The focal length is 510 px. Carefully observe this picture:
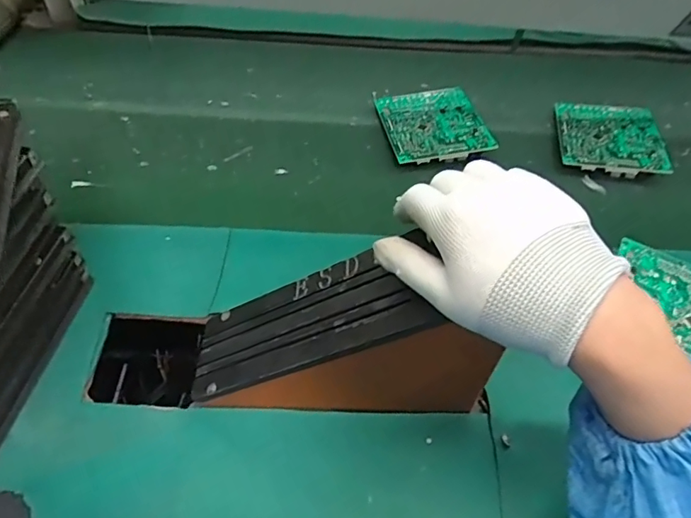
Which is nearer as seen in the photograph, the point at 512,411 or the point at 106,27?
the point at 512,411

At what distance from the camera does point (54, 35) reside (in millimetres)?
752

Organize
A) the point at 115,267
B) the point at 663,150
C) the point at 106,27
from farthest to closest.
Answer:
1. the point at 106,27
2. the point at 663,150
3. the point at 115,267

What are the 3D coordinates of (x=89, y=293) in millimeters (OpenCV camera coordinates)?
(-235, 32, 470)

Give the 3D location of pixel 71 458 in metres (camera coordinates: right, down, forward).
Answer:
(-0.207, 0.151, 0.386)

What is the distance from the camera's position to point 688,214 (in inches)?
35.81

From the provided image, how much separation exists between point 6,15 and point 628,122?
0.862 metres

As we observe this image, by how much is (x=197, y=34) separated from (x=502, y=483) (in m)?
0.706

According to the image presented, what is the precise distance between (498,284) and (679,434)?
0.113m

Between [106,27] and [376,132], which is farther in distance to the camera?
[106,27]

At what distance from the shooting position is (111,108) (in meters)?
0.655

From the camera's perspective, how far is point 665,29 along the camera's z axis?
0.532 m

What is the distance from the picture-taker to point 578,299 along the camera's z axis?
24.3cm

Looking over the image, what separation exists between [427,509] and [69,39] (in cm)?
77.7

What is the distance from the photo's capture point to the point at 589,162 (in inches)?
23.34

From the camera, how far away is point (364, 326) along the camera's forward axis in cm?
33.7

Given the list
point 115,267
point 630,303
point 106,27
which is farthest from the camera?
point 106,27

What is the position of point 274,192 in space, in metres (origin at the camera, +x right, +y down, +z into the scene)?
(-0.080, -0.075, 0.576)

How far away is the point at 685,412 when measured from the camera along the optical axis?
248mm

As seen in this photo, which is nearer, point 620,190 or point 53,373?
point 53,373

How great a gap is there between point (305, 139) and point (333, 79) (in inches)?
6.04

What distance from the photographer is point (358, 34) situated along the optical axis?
77.0cm

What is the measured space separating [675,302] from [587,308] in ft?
0.930
